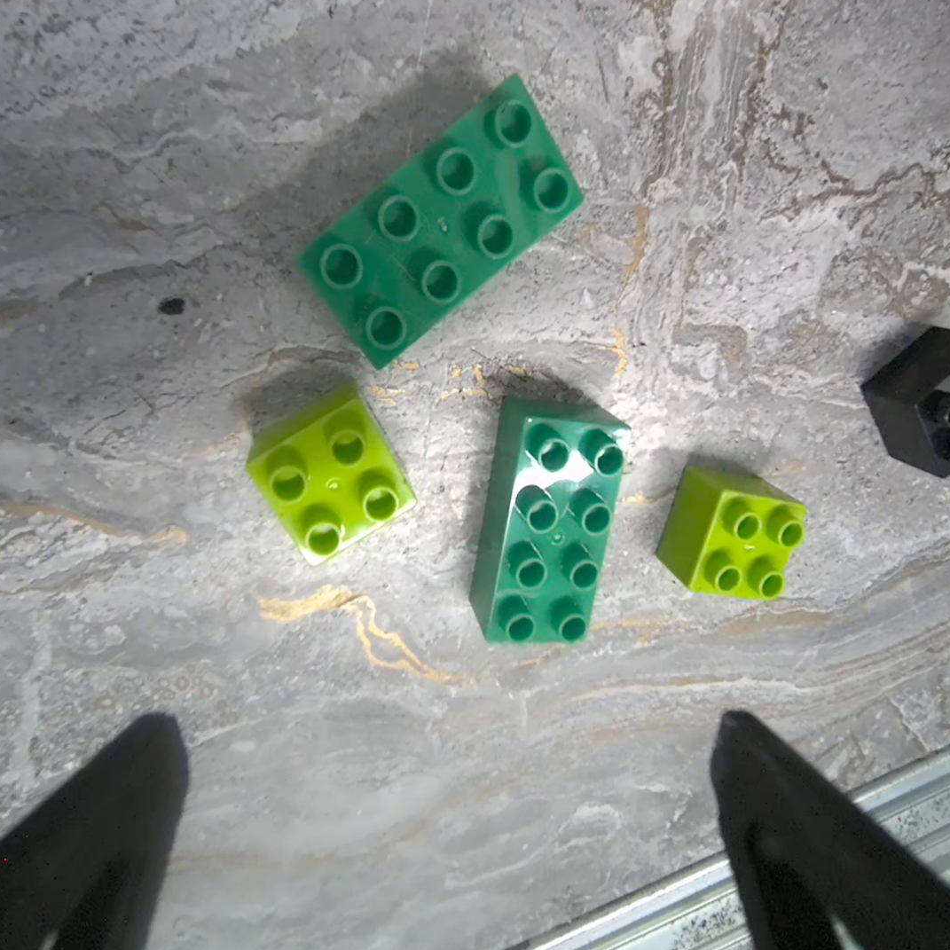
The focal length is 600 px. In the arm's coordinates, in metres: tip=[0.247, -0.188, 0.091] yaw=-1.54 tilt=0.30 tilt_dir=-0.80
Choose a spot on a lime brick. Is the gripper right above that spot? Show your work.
Lime brick: pixel (323, 465)
Where the gripper would land: (387, 529)
Offset right in the picture ≈ -0.016 m
Offset up in the picture ≈ 0.027 m
Picture right, in the arm's axes = (cos(yaw), sin(yaw)) = (cos(-1.54), sin(-1.54)) = (0.031, -1.000)
Picture up, in the arm's axes = (-sin(yaw), cos(yaw)) = (1.000, 0.031)
Move = offset right × picture right + offset up × picture up = -0.016 × (0.031, -1.000) + 0.027 × (1.000, 0.031) = (0.027, 0.017) m
Target = tip + move = (0.247, -0.188) + (0.027, 0.017) = (0.274, -0.171) m
Length of the move = √(0.027² + 0.017²) = 0.032 m
Lined up (within 0.02 m)? 0.032 ≥ 0.02, so no
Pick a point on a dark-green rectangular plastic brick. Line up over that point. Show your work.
Dark-green rectangular plastic brick: pixel (482, 194)
Where the gripper would land: (387, 529)
Offset right in the picture ≈ 0.022 m
Offset up in the picture ≈ 0.083 m
Picture right, in the arm's axes = (cos(yaw), sin(yaw)) = (cos(-1.54), sin(-1.54)) = (0.031, -1.000)
Picture up, in the arm's axes = (-sin(yaw), cos(yaw)) = (1.000, 0.031)
Move = offset right × picture right + offset up × picture up = 0.022 × (0.031, -1.000) + 0.083 × (1.000, 0.031) = (0.084, -0.019) m
Target = tip + move = (0.247, -0.188) + (0.084, -0.019) = (0.331, -0.207) m
Length of the move = √(0.084² + (-0.019)²) = 0.086 m
Lined up before the move (within 0.02 m)? 0.086 ≥ 0.02, so no
